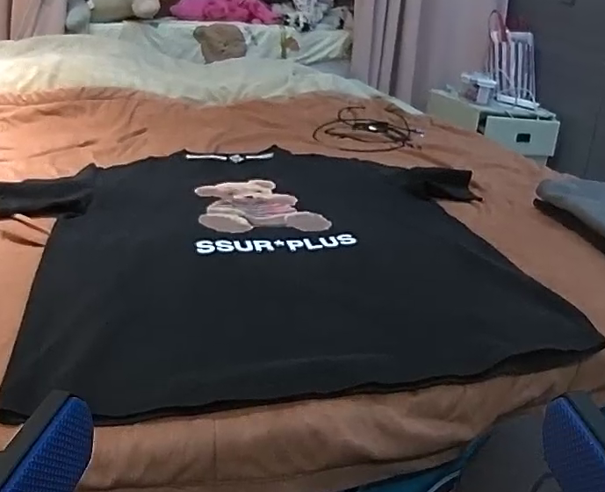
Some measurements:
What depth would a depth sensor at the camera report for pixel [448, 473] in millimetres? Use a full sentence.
The range from the camera to pixel [448, 473] is 488mm.
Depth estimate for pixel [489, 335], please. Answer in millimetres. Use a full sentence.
Seen from the camera, pixel [489, 335] lies at a depth of 498mm.
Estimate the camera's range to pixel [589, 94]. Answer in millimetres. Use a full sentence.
The distance between the lens and pixel [589, 94] is 1789mm.
